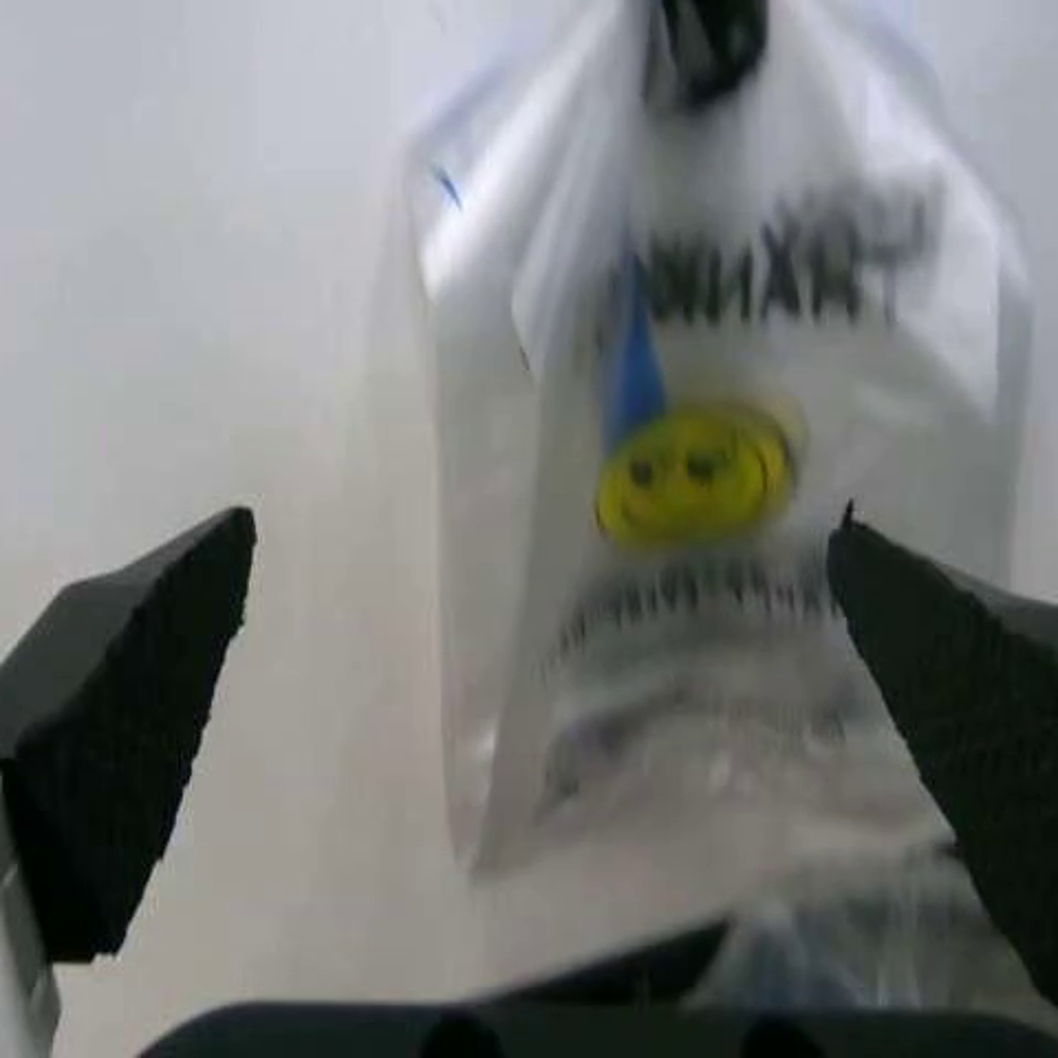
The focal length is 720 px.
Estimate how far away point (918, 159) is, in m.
0.352
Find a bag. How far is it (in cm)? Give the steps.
Position in the image: (728, 320)
Endpoints: (438, 438), (1022, 406)
Apparent size = sqrt((1022 - 438)^2 + (438 - 406)^2) = 585 px
True size ≈ 30.1 cm
Depth = focal length * true size / apparent size = 720 * 30.1 / 585 = 37.0 cm
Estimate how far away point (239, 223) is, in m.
0.362
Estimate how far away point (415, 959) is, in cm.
50.5
